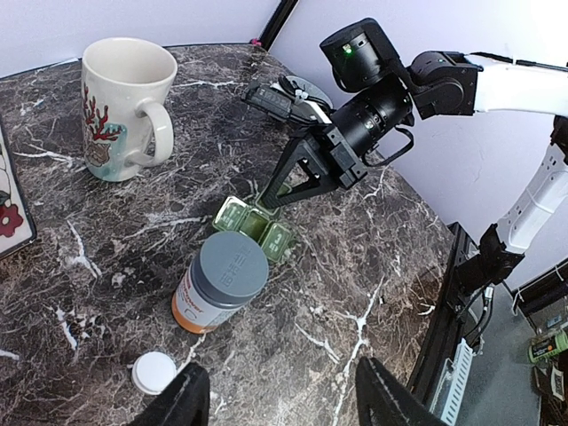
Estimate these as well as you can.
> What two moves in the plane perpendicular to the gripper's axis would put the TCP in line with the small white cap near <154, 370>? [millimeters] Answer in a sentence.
To line the gripper up with the small white cap near <154, 370> in its own frame, it should move 87 millimeters to the left and 85 millimeters down.
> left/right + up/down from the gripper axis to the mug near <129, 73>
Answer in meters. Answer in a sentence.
Aligning the claw with the mug near <129, 73> in the gripper's own frame takes 0.158 meters to the left and 0.112 meters up.
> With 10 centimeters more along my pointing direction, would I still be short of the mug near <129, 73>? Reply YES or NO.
YES
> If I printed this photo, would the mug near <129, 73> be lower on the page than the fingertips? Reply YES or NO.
NO.
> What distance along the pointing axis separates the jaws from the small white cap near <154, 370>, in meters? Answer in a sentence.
The remaining forward travel before the fingers are even with the small white cap near <154, 370> is 0.058 meters.
